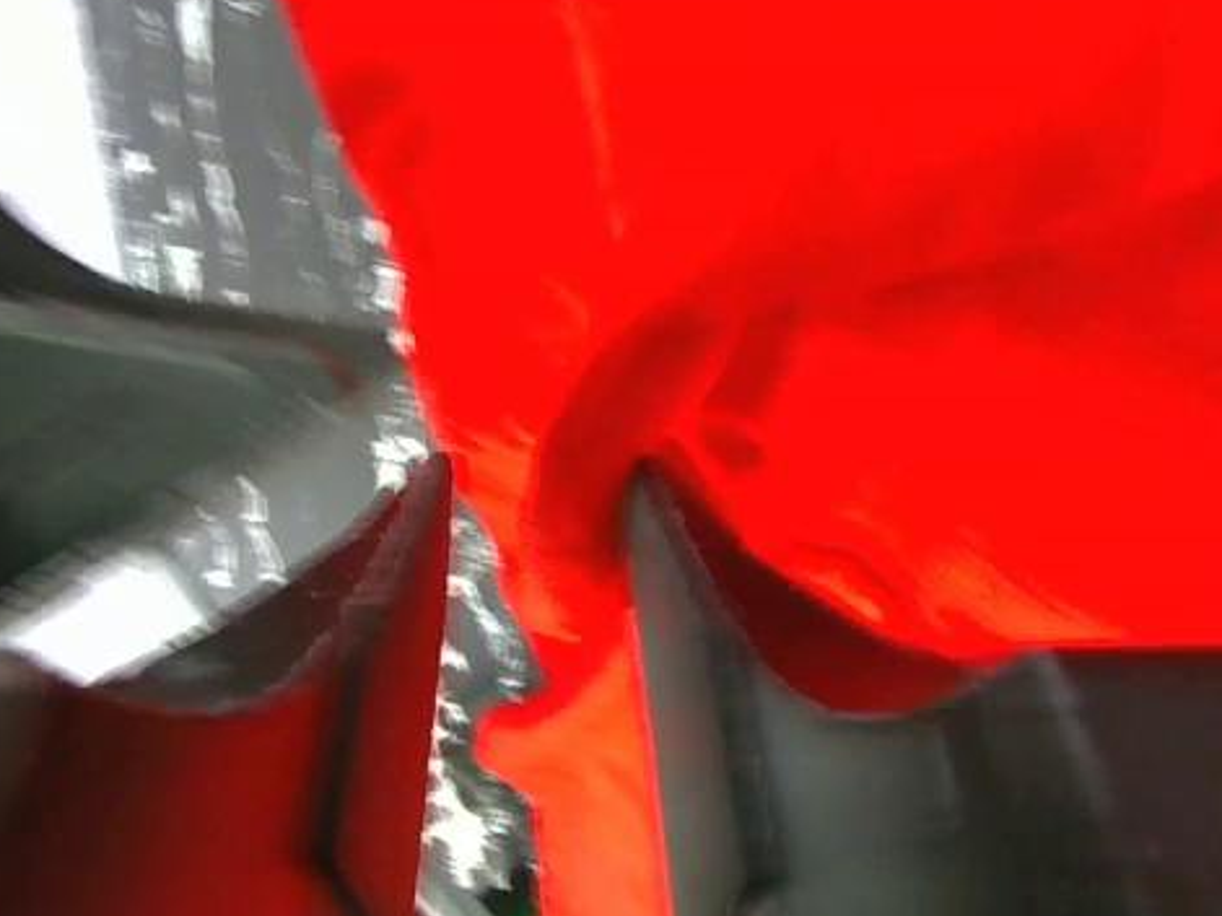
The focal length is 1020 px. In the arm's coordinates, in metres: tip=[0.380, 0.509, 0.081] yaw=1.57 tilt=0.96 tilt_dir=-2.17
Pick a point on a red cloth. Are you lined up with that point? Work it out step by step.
Red cloth: at (847, 107)
Going straight down, the gripper lands at: (777, 375)
Gap right in the image ≈ 0.015 m
Gap up in the image ≈ 0.050 m
Image right, in the arm's axes = (cos(yaw), sin(yaw)) = (cos(1.57), sin(1.57)) = (0.001, 1.000)
Image up, in the arm's axes = (-sin(yaw), cos(yaw)) = (-1.000, 0.001)
Move = gap right × image right + gap up × image up = 0.015 × (0.001, 1.000) + 0.050 × (-1.000, 0.001) = (-0.050, 0.015) m
Target = tip + move = (0.380, 0.509) + (-0.050, 0.015) = (0.330, 0.524) m
Distance to move = √((-0.050)² + 0.015²) = 0.052 m
Lined up (within 0.02 m)? 0.052 ≥ 0.02, so no
